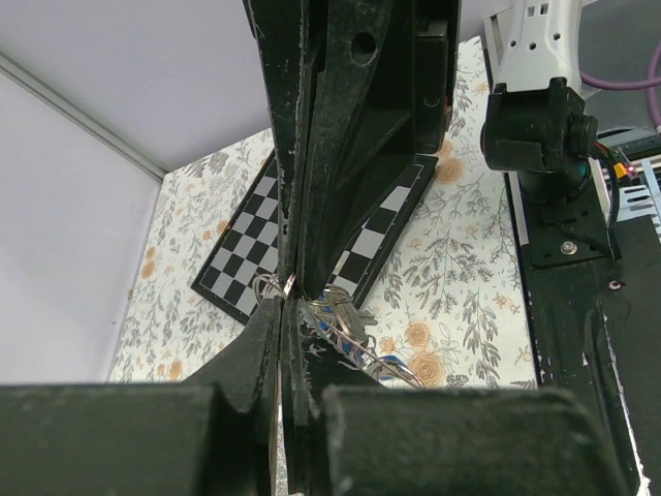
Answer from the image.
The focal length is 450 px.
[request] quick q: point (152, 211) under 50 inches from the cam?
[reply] Yes
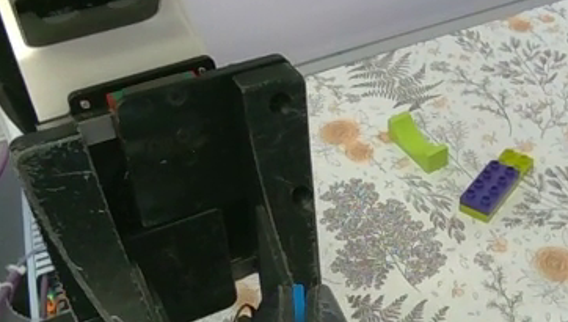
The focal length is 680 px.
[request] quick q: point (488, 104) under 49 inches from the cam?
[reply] Yes
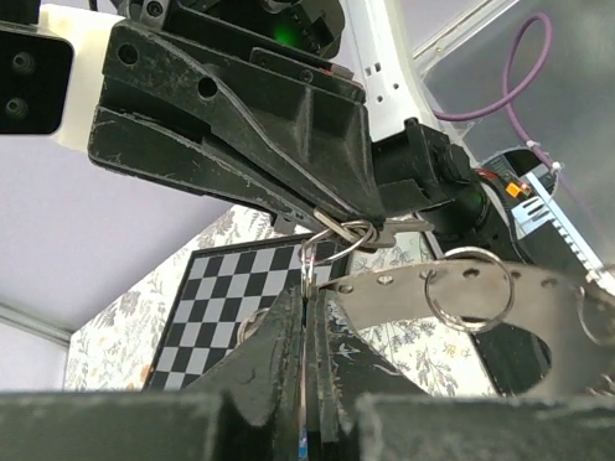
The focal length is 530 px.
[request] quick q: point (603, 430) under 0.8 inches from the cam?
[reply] No
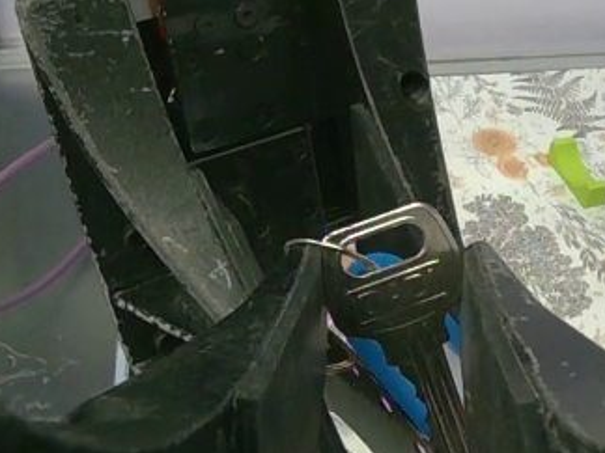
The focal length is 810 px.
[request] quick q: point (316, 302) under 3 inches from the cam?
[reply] No
